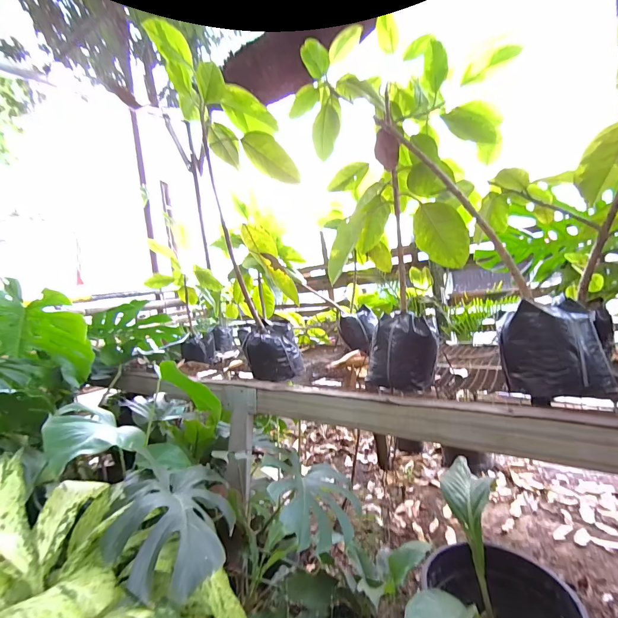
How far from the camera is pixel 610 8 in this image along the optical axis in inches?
25.02

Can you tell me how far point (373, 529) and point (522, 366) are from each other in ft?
3.40

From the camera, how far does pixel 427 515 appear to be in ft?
4.53

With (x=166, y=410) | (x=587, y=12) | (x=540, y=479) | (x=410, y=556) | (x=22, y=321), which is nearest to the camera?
(x=587, y=12)

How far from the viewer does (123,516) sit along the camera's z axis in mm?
616

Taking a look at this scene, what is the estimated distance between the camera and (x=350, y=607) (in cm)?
79.7

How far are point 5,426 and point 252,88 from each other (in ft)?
5.09

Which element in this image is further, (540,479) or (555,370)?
(540,479)

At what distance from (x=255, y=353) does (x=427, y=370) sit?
0.53 m

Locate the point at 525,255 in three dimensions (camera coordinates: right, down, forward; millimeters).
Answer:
(931, -228, 1412)

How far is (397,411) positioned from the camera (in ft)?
2.48

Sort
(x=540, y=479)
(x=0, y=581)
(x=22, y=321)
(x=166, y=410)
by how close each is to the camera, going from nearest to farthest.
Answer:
1. (x=0, y=581)
2. (x=166, y=410)
3. (x=22, y=321)
4. (x=540, y=479)

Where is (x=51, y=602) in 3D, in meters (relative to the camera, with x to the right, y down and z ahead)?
(-0.383, 0.436, 0.489)

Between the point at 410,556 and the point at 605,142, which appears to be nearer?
the point at 605,142

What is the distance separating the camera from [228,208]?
1882 millimetres

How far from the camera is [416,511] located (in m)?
1.41

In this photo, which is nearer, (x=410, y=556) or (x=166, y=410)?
(x=410, y=556)

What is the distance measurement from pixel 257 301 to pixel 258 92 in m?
1.02

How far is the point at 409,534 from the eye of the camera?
128.5cm

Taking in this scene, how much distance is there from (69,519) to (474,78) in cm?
130.7

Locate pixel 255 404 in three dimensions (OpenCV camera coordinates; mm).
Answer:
(-163, 291, 998)

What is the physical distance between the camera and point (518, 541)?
3.967 feet

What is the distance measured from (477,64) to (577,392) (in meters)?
0.76
